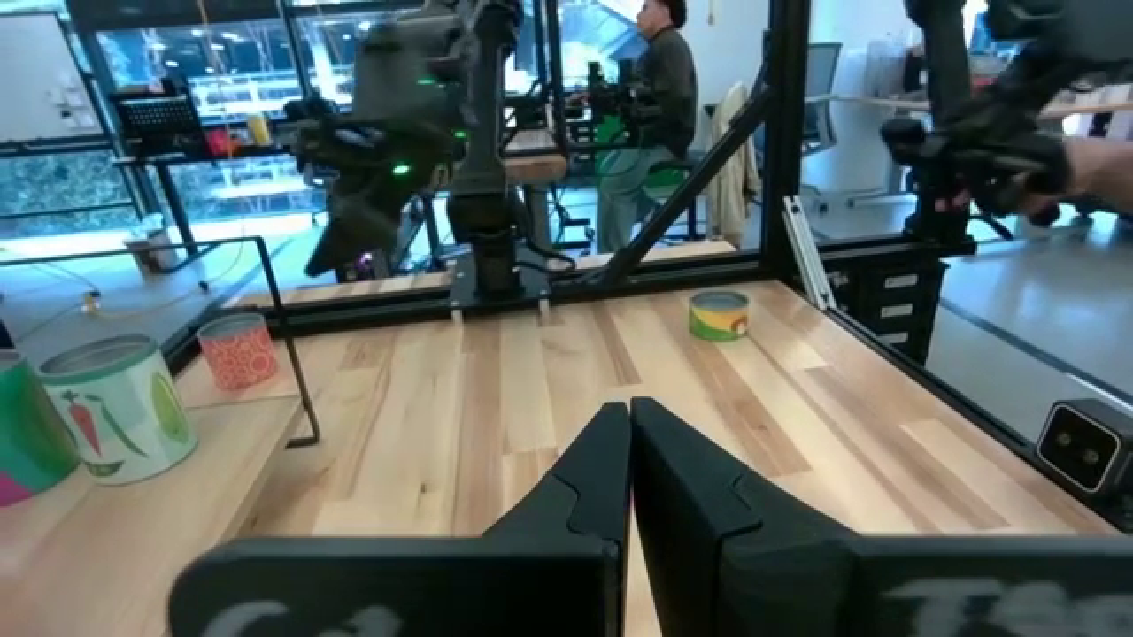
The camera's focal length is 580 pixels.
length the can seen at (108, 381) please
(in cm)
About 9.6 centimeters.
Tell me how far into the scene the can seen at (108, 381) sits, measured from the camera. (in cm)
Depth: 34.8 centimeters.
